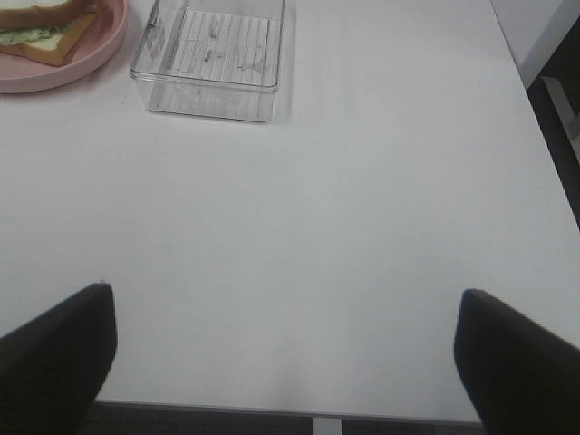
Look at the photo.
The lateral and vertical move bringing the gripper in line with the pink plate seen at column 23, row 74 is 25.0 cm to the left and 2.9 cm up.
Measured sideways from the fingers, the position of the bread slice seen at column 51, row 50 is 22.0 cm to the left.
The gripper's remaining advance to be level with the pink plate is 35.9 cm.
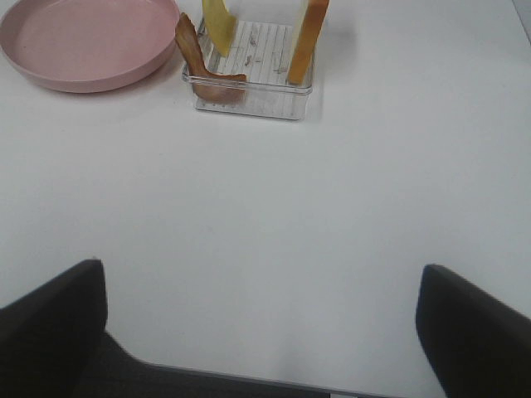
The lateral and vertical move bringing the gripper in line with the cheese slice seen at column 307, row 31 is 4.9 cm to the right and 6.7 cm up.
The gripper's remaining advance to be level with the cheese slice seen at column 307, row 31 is 34.4 cm.
